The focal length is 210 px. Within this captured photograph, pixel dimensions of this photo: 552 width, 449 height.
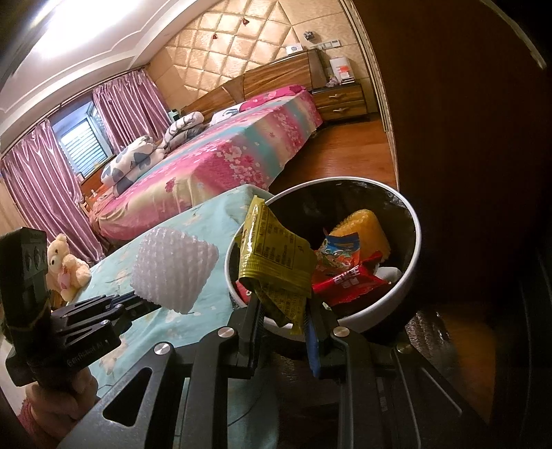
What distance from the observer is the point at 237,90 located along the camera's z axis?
2197 mm

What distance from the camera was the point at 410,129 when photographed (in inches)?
10.41

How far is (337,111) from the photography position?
1880 mm

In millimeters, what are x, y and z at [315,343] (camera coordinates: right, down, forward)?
(13, 41, 73)

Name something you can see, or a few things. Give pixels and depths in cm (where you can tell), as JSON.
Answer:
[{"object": "sleeve", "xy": [173, 269], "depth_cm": 15.0}, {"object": "yellow wrapper", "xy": [276, 263], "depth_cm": 9.7}, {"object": "teddy bear", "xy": [66, 266]}]

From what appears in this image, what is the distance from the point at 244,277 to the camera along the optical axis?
0.292ft

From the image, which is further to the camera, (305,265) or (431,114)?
(431,114)

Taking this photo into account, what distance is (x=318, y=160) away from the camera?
5.043ft

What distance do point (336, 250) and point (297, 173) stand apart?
1.31 m

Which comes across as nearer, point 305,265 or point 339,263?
point 305,265

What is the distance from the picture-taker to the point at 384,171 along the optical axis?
3.775 feet

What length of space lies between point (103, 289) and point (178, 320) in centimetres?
36.4

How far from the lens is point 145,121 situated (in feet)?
7.93

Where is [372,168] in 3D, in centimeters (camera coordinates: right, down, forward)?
(58.4, -42.9, 121.2)

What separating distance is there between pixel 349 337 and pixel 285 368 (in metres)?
0.12

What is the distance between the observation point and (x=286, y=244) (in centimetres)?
10.1

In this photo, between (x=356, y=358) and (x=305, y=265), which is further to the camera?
(x=305, y=265)

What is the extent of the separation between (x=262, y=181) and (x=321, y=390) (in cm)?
100.2
